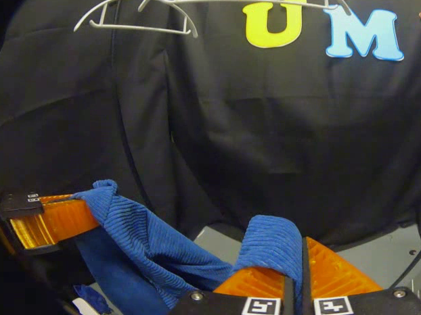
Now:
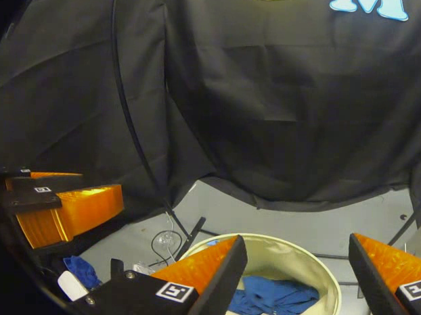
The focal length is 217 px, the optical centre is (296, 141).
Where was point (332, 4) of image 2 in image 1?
[328, 50]
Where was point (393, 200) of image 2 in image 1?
[402, 237]
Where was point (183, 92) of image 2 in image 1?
[188, 142]
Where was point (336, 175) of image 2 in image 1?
[343, 219]
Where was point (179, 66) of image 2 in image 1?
[182, 116]
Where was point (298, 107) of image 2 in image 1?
[301, 157]
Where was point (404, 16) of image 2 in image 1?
[400, 55]
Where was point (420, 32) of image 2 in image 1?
[417, 70]
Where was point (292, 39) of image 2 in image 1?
[291, 90]
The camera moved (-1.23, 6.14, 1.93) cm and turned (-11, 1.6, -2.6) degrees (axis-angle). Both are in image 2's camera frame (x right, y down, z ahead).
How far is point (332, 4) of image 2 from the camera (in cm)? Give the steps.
Match in image 1: (328, 50)
Lens distortion: too large to triangulate
Estimated depth ~ 67.6 cm
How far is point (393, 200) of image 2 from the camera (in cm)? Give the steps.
Match in image 1: (402, 237)
Lens distortion: too large to triangulate
Estimated depth ~ 103.7 cm
